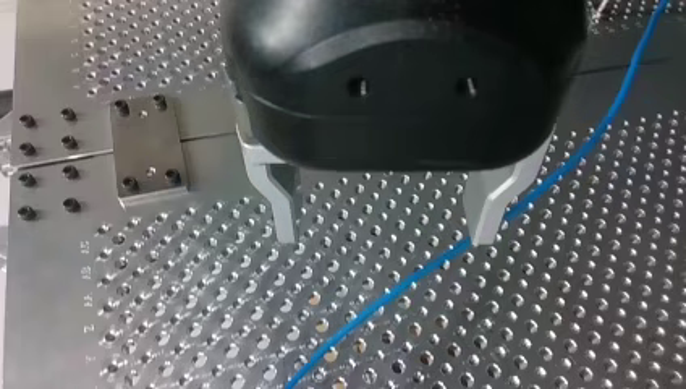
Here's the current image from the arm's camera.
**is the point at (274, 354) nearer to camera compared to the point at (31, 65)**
yes

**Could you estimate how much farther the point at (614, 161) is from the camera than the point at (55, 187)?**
6.9 cm

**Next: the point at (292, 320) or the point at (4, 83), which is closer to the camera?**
the point at (292, 320)

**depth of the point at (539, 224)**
39.3 cm

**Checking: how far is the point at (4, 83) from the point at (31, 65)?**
4.6 cm

